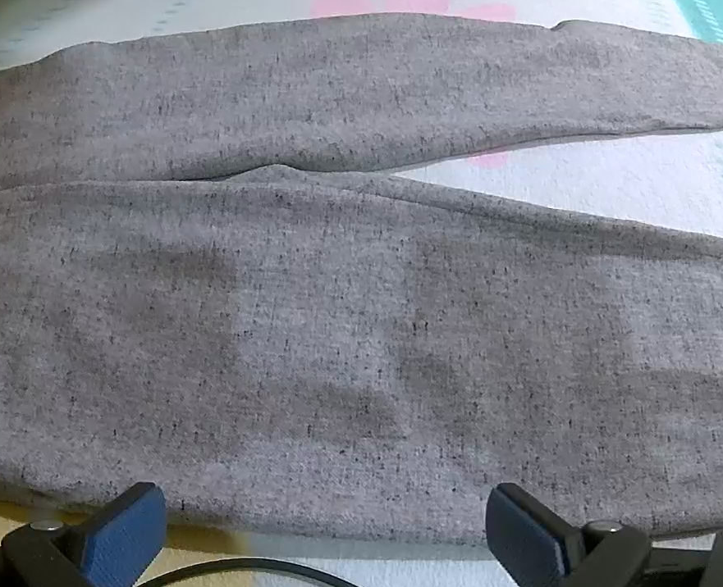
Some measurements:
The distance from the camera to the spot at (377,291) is 12.1 inches.
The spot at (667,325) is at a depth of 11.7 inches.
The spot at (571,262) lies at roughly 12.7 inches from the camera.
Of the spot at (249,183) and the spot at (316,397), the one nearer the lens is the spot at (316,397).
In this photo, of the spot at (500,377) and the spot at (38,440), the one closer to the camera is the spot at (38,440).
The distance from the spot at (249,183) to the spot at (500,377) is 6.6 inches.
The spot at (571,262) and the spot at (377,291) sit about 4.3 inches from each other.
